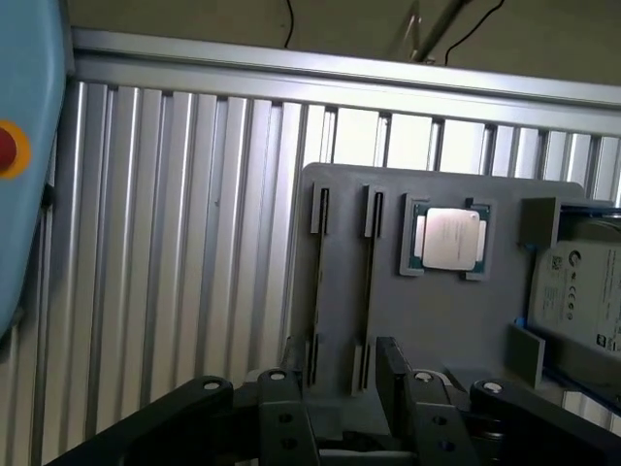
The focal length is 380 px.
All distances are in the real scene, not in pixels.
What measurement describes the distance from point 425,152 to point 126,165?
0.724 ft

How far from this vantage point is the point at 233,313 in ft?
0.941

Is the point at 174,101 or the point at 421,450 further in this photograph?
the point at 174,101

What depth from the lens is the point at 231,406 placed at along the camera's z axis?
3.85 inches

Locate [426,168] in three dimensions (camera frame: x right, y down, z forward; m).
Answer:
(0.087, -0.051, 0.284)

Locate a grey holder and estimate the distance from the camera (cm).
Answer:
[436,329], 28.0 cm

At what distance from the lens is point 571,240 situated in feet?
0.778

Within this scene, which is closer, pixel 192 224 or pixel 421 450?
pixel 421 450

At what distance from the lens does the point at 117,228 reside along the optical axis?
0.282m

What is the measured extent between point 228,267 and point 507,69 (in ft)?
3.813

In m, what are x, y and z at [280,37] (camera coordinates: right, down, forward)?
(-0.082, -0.570, 1.080)

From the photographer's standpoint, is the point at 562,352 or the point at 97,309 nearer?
the point at 562,352

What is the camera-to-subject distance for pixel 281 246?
285mm

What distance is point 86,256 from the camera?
0.282 meters

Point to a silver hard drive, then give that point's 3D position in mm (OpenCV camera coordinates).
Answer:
(586, 300), at (162, 37, 221)

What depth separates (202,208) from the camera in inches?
11.14

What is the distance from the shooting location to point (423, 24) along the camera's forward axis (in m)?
1.086

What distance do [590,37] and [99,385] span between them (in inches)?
57.80

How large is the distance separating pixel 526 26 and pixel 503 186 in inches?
44.45

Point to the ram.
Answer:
[370, 290]

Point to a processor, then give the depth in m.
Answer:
[450,238], 0.263 m
